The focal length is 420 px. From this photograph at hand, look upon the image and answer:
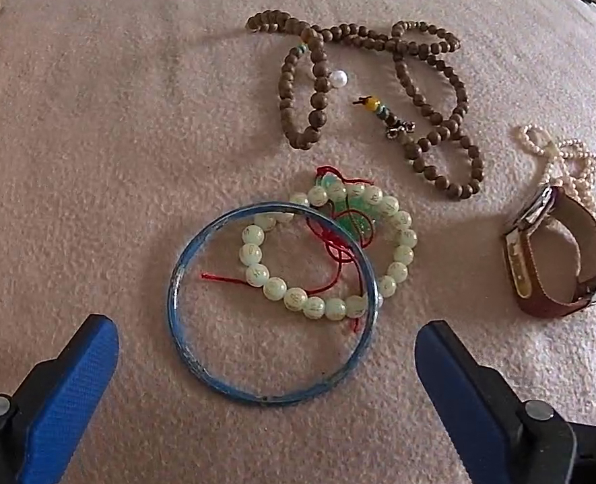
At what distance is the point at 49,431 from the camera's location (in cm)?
6.7

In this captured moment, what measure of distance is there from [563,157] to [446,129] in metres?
0.089

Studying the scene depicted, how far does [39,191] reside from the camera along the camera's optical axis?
145 mm

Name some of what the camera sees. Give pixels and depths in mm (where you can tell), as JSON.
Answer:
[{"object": "blue bangle", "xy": [271, 303]}, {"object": "red-strap watch", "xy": [561, 256], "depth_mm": 171}, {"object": "pearl necklace", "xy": [563, 161]}, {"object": "pale bead bracelet", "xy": [328, 256]}, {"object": "brown bead necklace", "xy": [318, 86]}]

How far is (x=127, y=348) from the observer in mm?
126

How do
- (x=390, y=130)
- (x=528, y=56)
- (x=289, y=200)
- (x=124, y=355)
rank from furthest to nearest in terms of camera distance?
1. (x=528, y=56)
2. (x=390, y=130)
3. (x=289, y=200)
4. (x=124, y=355)

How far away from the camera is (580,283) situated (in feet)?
0.537

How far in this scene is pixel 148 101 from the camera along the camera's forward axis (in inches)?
6.82

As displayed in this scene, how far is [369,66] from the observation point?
20.6 cm

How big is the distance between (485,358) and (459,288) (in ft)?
0.098

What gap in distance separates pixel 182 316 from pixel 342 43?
0.169 m

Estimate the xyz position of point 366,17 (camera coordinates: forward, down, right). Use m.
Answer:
(0.230, -0.139, 0.046)

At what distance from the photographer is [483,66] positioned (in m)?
0.227

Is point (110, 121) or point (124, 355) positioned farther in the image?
point (110, 121)

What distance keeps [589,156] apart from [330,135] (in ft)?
0.557

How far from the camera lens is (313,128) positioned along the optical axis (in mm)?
161

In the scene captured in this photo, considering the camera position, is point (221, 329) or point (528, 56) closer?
point (221, 329)

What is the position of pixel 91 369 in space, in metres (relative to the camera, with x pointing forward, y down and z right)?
(0.094, 0.034, -0.052)
